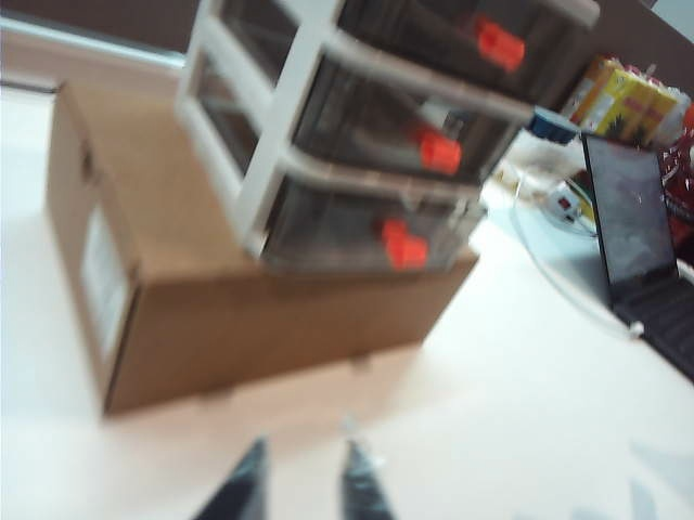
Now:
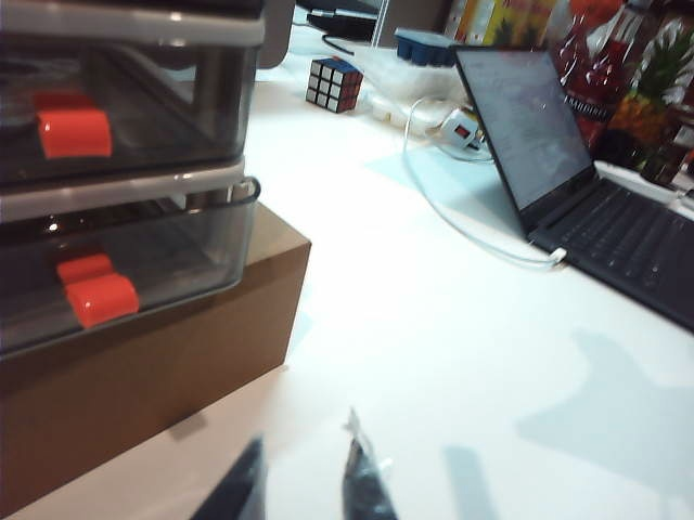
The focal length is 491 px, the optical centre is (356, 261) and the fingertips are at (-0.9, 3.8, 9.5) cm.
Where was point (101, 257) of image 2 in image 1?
[400, 228]
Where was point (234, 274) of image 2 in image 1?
[447, 264]
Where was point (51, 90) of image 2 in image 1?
[424, 124]
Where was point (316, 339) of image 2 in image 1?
[444, 335]
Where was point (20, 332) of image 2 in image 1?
[350, 258]
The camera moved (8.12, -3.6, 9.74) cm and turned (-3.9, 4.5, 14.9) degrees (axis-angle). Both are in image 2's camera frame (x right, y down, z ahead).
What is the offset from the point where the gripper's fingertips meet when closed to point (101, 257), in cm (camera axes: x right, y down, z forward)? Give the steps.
In image 1: (400, 228)
Lens distortion: small
Corrected for the turn = (400, 228) rotated by (3.9, -4.5, -14.9) degrees = (348, 189)
Shift in x = 348 − 101 = 247 px
Pixels from centre = 348 − 356 = -8 px
Depth = (focal length × move right − pixels from centre × move ahead) ÷ shift = (491 × 8.12 − (-8) × 9.74) ÷ 247 = (3986.92 − (-77.92)) ÷ 247 = 4064.84 ÷ 247 = 16.5 cm
Right of the camera = (x − centre x) × depth ÷ focal length = (101 − 356) × 16.5 ÷ 491 = -8.6 cm
Down from the camera = (y − centre y) × depth ÷ focal length = (257 − 261) × 16.5 ÷ 491 = -0.1 cm
From the fingertips = (right, down, depth) − fingertips = (-8.6, -0.1, 16.5) − (-0.9, 3.8, 9.5) = (-7.7, -3.9, 7.0) cm
Between the fingers? no
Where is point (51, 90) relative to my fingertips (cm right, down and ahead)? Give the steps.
In image 1: (424, 124)
Lens distortion: small
Corrected for the turn = (424, 124) rotated by (3.9, -4.5, -14.9) degrees = (344, 80)
Shift in x = 344 − 51 = 293 px
Pixels from centre = 344 − 356 = -12 px
Depth = (focal length × move right − pixels from centre × move ahead) ÷ shift = (491 × 8.12 − (-12) × 9.74) ÷ 293 = (3986.92 − (-116.88)) ÷ 293 = 4103.8 ÷ 293 = 14.0 cm
Right of the camera = (x − centre x) × depth ÷ focal length = (51 − 356) × 14.0 ÷ 491 = -8.7 cm
Down from the camera = (y − centre y) × depth ÷ focal length = (90 − 261) × 14.0 ÷ 491 = -4.9 cm
From the fingertips = (right, down, depth) − fingertips = (-8.7, -4.9, 14.0) − (-0.9, 3.8, 9.5) = (-7.8, -8.7, 4.5) cm
Between the fingers? no
